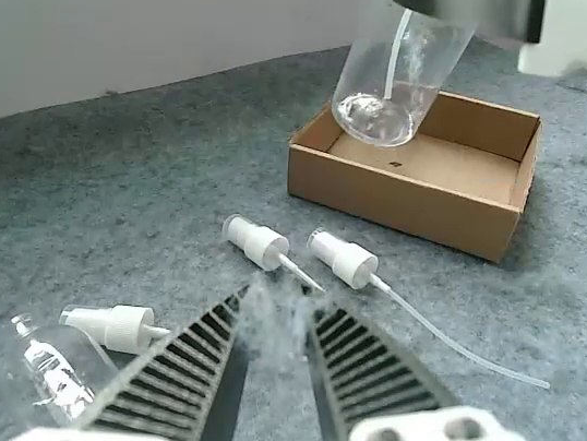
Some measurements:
How far away does point (315, 130) sit from the point where this was shot, in millimetres? Leave out the unit.
373
How far away does point (468, 54) sit from the point where this was shot, in millimetres? Leave out the unit.
615
How far away does point (112, 290) sit from the point where this was shot, in millimetres? Leave out the unit.
275
How far away does point (444, 227) sit from the point where this was shot, in millimetres? Leave out the unit.
313
How far away does point (428, 400) sit from the point where this was shot, in millimetres? Leave out the unit.
87
